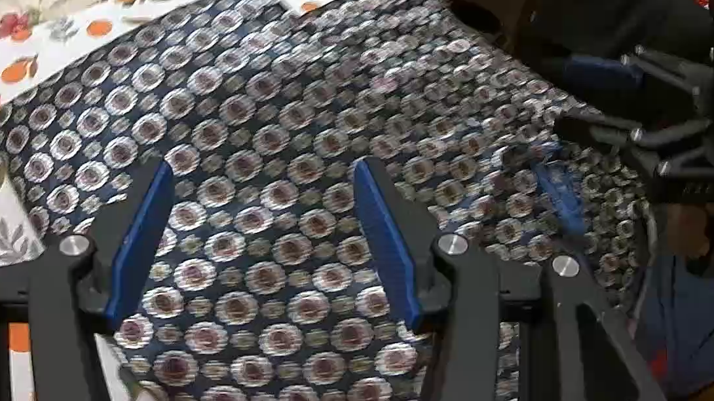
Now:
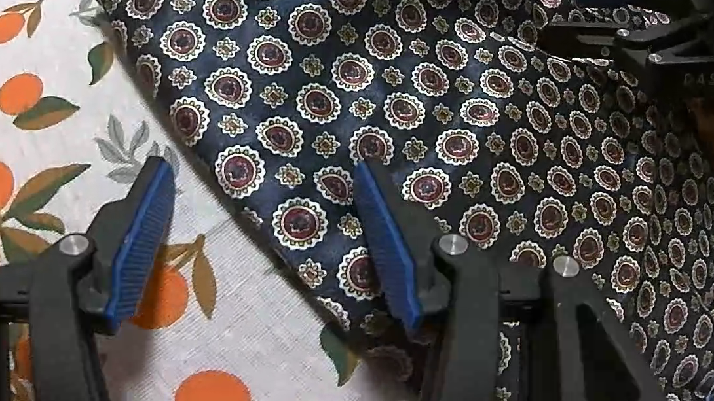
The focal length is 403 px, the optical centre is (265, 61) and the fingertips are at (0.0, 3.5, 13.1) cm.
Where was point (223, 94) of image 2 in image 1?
[60, 205]
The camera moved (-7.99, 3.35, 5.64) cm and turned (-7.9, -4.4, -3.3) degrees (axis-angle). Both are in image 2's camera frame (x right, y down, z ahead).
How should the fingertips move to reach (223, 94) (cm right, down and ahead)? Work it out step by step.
Match in image 1: (60, 205)
Lens distortion: too large to triangulate
Depth by eye ≈ 13.7 cm
Right of the camera = (x − centre x) × depth ÷ focal length = (223 − 265) × 13.7 ÷ 403 = -1.4 cm
Down from the camera = (y − centre y) × depth ÷ focal length = (94 − 61) × 13.7 ÷ 403 = 1.1 cm
From the fingertips = (right, down, depth) − fingertips = (-1.4, 1.1, 13.7) − (0.0, 3.5, 13.1) = (-1.4, -2.4, 0.6) cm
Would closing now pinch that exact spot? no
